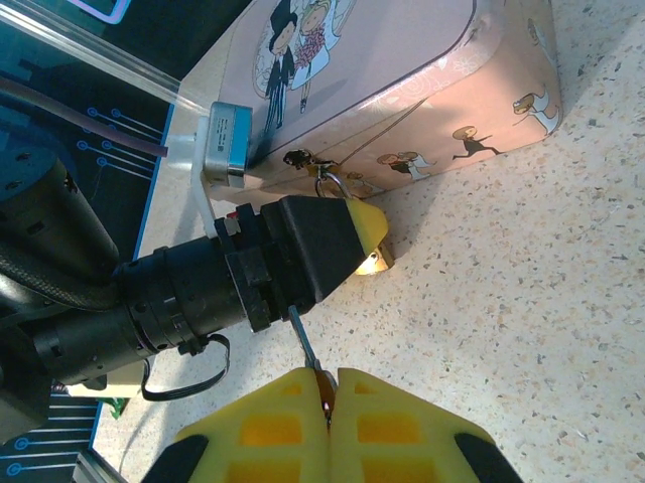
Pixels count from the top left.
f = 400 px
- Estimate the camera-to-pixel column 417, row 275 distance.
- Approximately 9.5 inches
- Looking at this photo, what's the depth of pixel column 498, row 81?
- Approximately 6.5 inches
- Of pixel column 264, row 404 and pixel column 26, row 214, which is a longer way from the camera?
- Pixel column 26, row 214
